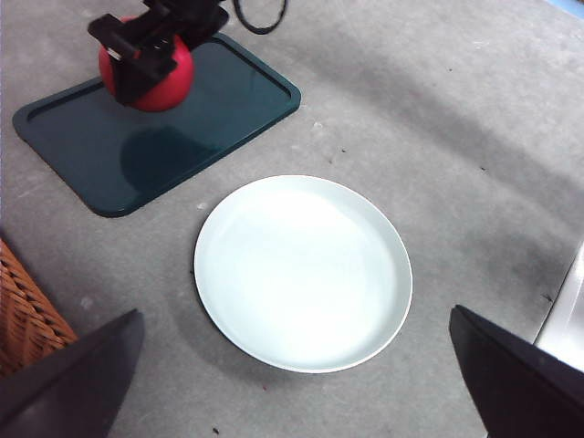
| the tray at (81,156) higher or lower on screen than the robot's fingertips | higher |
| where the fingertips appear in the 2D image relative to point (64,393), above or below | above |
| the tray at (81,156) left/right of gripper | left |
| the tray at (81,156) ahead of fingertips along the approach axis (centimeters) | 28.1 |
